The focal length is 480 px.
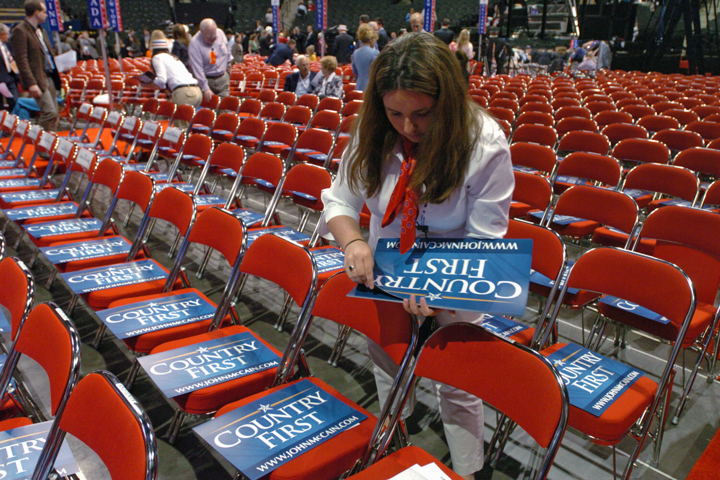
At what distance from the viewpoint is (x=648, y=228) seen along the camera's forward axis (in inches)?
103

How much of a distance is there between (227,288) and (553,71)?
18085 mm

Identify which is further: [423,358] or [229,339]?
[229,339]

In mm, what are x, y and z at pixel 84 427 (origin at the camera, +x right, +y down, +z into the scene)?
(-736, 501, 1288)

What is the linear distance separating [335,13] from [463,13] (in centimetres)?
699

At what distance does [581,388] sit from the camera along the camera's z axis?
1790mm

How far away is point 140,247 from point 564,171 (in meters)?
3.31

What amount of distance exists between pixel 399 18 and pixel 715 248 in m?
26.5

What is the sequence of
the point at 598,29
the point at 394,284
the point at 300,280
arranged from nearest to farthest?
the point at 394,284
the point at 300,280
the point at 598,29

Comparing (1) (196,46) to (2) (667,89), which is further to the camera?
(2) (667,89)

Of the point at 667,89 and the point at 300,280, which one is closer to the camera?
the point at 300,280

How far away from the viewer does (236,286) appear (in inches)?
87.3

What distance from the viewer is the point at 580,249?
4.07 m

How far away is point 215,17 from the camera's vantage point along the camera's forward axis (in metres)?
23.5

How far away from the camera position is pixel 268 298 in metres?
3.44

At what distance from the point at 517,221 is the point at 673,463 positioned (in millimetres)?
1215

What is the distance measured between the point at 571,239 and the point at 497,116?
2.98 meters

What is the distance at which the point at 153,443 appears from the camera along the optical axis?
1.13 meters

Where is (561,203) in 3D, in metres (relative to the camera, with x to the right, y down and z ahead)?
(1.29, -0.24, 3.09)

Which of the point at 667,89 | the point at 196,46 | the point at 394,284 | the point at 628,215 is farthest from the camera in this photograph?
the point at 667,89

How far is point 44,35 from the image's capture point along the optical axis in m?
6.84

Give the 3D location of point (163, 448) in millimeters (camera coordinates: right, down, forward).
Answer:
(-851, 902, 2090)

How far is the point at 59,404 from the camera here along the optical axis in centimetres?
140
